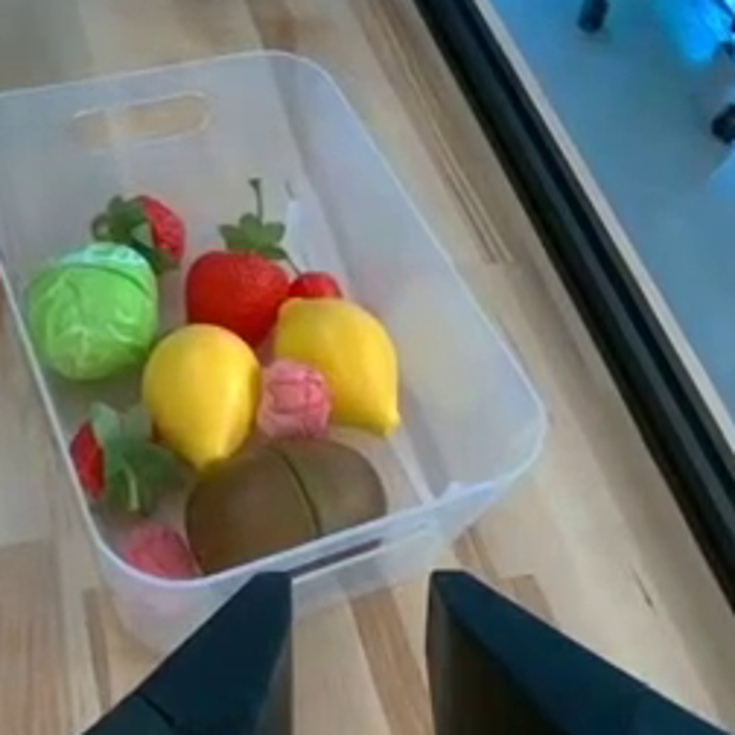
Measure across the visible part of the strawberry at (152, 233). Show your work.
Real size ≈ 3.3 cm
Edges: (106, 208), (183, 250)
Size in the image = √((183 - 106)² + (250 - 208)²) = 88 px
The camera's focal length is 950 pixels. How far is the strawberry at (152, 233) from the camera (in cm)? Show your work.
Depth = focal length · real size / size in the image = 950 · 3.3 / 88 = 35.6 cm
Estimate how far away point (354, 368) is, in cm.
33.5
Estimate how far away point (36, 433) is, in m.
0.349
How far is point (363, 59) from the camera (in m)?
0.484
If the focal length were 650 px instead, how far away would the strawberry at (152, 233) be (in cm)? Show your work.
Depth = focal length · real size / size in the image = 650 · 3.3 / 88 = 24.4 cm
